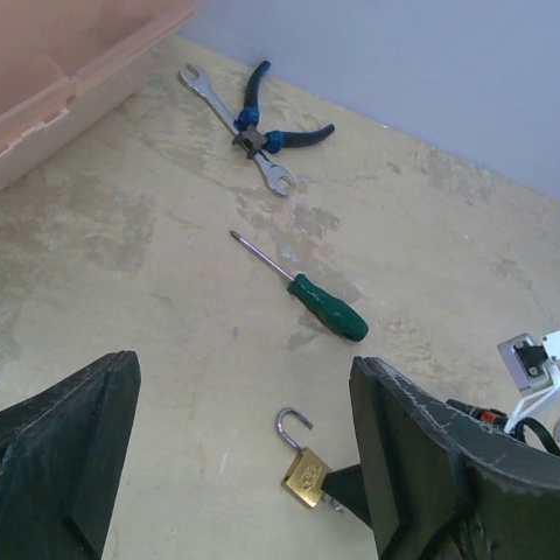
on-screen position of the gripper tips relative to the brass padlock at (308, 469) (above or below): Above.
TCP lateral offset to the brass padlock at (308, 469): 40 millimeters to the right.
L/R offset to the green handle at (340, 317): 74 millimeters to the right.
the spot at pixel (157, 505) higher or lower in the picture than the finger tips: Lower.
